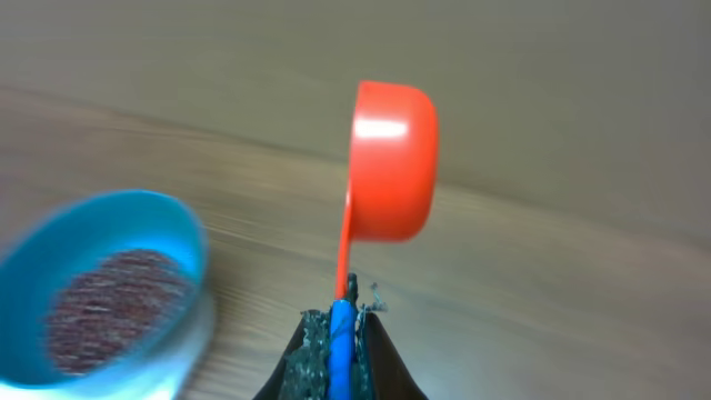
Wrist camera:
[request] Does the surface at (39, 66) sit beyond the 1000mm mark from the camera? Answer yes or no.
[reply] No
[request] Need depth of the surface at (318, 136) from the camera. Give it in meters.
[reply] About 0.495m
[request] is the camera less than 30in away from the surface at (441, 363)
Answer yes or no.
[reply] Yes
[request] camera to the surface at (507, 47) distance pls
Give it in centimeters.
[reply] About 34.0cm
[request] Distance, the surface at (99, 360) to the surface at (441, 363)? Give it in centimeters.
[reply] About 29.1cm
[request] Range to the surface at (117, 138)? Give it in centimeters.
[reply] About 54.8cm
